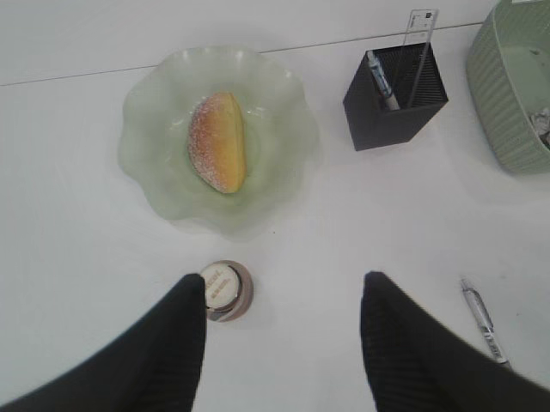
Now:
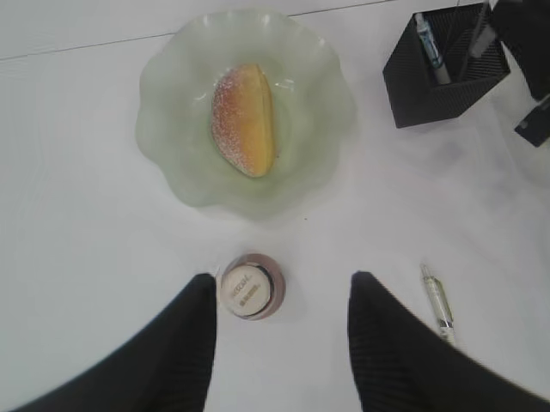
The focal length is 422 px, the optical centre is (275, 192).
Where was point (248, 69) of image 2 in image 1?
[222, 96]
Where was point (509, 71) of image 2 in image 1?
[447, 100]
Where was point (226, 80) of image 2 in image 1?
[203, 106]
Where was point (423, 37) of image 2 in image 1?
[374, 71]
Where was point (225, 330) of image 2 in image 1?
hidden
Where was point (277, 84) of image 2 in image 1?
[248, 112]
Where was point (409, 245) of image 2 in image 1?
[368, 256]
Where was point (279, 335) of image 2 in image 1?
[250, 340]
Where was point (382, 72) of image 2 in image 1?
[342, 102]
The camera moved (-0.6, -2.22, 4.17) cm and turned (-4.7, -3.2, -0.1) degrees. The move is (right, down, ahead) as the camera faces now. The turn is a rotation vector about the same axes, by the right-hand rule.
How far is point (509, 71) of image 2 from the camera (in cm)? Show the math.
In image 1: (447, 100)
Lens distortion: small
With the camera's turn undone = (447, 100) rotated by (4.7, 3.2, 0.1) degrees = (480, 60)
Disparity in x = 480 - 509 = -29 px
Pixels from centre = 480 - 275 = 205 px
Depth = (focal length × move right - pixels from centre × move ahead) / disparity = (422 × (-0.6) - 205 × 4.17) / (-29) = (-253.2 - 854.85) / (-29) = -1108.05 / (-29) = 38.2 cm
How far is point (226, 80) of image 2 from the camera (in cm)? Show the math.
In image 1: (203, 106)
Lens distortion: small
With the camera's turn undone = (203, 106) rotated by (4.7, 3.2, 0.1) degrees = (226, 70)
Disparity in y = 70 - 80 = -10 px
Pixels from centre = 70 - 192 = -122 px
Depth = (focal length × move down - pixels from centre × move ahead) / disparity = (422 × (-2.22) - (-122) × 4.17) / (-10) = (-936.84 - (-508.74)) / (-10) = -428.1 / (-10) = 42.8 cm
